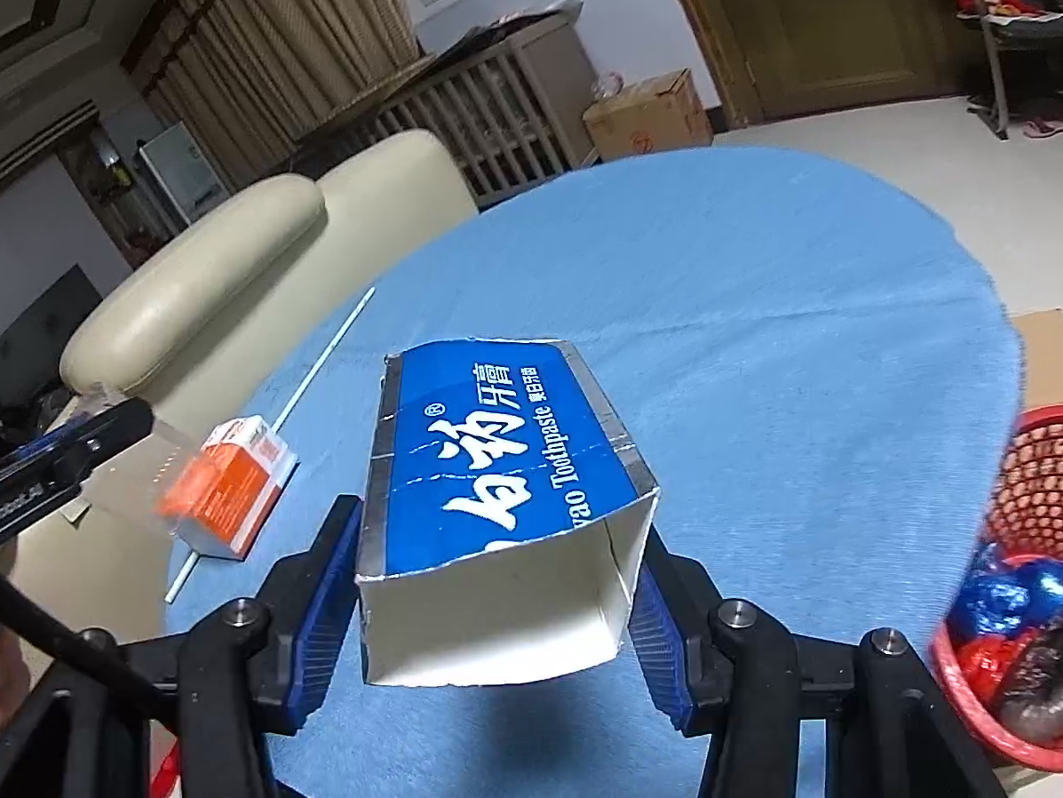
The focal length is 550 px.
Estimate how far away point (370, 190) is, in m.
0.99
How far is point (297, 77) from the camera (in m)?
3.14
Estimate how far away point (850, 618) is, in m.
0.18
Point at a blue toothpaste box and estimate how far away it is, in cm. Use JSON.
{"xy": [509, 498], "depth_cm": 9.4}
